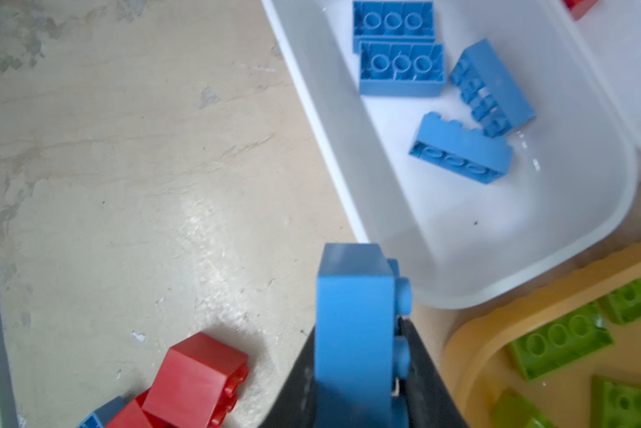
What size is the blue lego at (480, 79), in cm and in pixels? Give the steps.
Physical size ~ 6.3 cm
Opposite edges: (463, 51), (512, 129)
Apparent size = sqrt((512 - 463)**2 + (129 - 51)**2) = 92 px
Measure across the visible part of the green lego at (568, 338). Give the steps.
Physical size ~ 6.7 cm
Opposite edges: (515, 363), (604, 322)
Apparent size = sqrt((604 - 515)**2 + (363 - 322)**2) = 98 px
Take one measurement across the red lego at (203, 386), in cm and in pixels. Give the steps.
Physical size ~ 4.8 cm
Opposite edges: (160, 366), (235, 402)
Apparent size = sqrt((235 - 160)**2 + (402 - 366)**2) = 83 px
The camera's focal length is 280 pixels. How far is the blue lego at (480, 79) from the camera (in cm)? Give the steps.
Depth = focal length * physical size / apparent size = 280 * 6.3 / 92 = 19.2 cm
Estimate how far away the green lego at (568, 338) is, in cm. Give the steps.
Depth = focal length * physical size / apparent size = 280 * 6.7 / 98 = 19.1 cm
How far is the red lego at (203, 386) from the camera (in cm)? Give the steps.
Depth = focal length * physical size / apparent size = 280 * 4.8 / 83 = 16.2 cm
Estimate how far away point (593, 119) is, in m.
0.169
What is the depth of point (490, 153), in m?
0.187
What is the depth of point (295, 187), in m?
0.215
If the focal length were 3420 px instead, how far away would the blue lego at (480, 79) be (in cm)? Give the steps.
Depth = focal length * physical size / apparent size = 3420 * 6.3 / 92 = 234.2 cm
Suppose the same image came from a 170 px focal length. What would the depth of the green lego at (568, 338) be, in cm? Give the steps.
Depth = focal length * physical size / apparent size = 170 * 6.7 / 98 = 11.6 cm
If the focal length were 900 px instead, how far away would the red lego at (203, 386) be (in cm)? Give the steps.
Depth = focal length * physical size / apparent size = 900 * 4.8 / 83 = 52.0 cm
